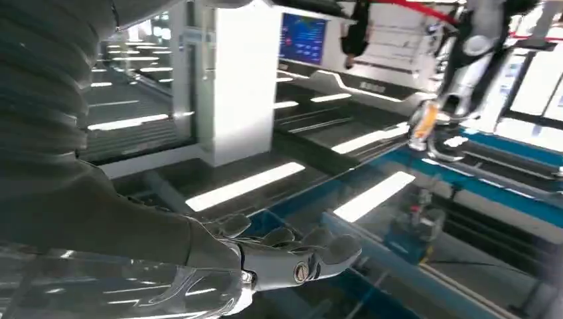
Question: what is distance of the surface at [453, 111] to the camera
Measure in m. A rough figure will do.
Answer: 1.44 metres

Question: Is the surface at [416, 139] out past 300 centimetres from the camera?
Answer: no

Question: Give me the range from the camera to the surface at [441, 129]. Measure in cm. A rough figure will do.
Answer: 170 centimetres

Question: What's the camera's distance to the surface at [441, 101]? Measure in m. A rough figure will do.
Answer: 1.46 metres

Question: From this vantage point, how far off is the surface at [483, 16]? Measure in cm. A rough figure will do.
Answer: 122 centimetres

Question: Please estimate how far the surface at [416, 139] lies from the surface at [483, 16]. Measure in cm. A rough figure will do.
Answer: 72 centimetres

